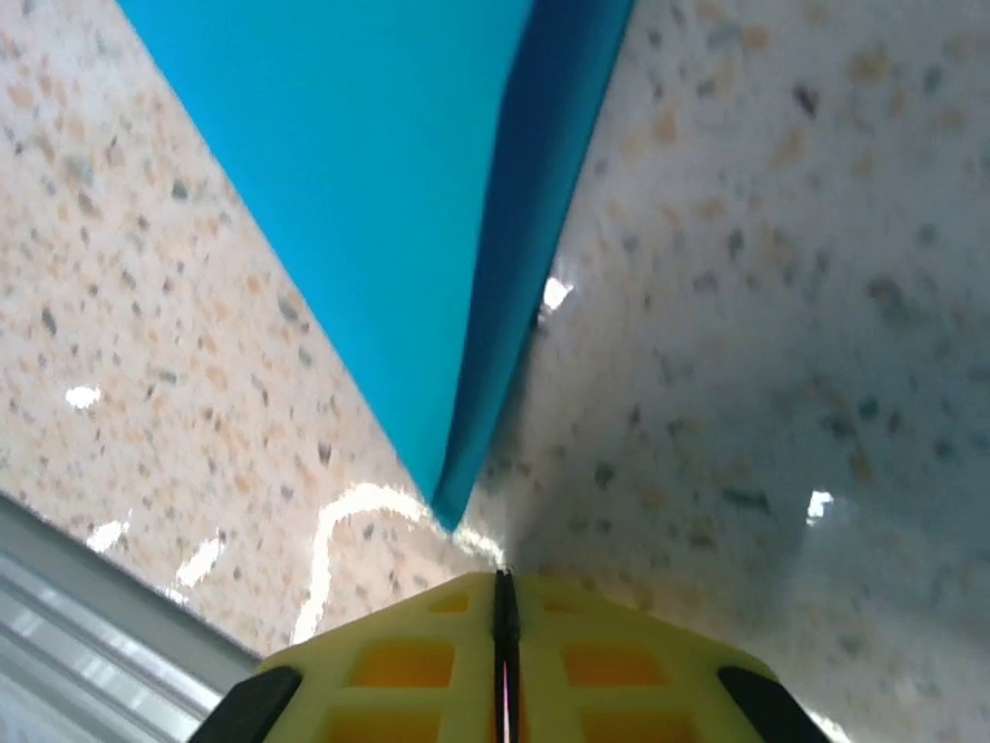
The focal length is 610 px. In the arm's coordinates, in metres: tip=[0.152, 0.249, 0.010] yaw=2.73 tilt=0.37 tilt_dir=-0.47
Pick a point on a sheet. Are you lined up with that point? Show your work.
Sheet: at (372, 186)
Going straight down, the gripper lands at: (516, 583)
Offset right in the picture ≈ -0.018 m
Offset up in the picture ≈ 0.061 m
Picture right, in the arm's axes = (cos(yaw), sin(yaw)) = (cos(2.73), sin(2.73)) = (-0.916, 0.400)
Picture up, in the arm's axes = (-sin(yaw), cos(yaw)) = (-0.400, -0.916)
Move = offset right * picture right + offset up * picture up = -0.018 * (-0.916, 0.400) + 0.061 * (-0.400, -0.916) = (-0.008, -0.063) m
Goal = tip + move = (0.152, 0.249) + (-0.008, -0.063) = (0.144, 0.186) m
Distance to move = sqrt((-0.008)^2 + (-0.063)^2) = 0.064 m
Lined up (within 0.02 m)? 0.064 >= 0.02, so no
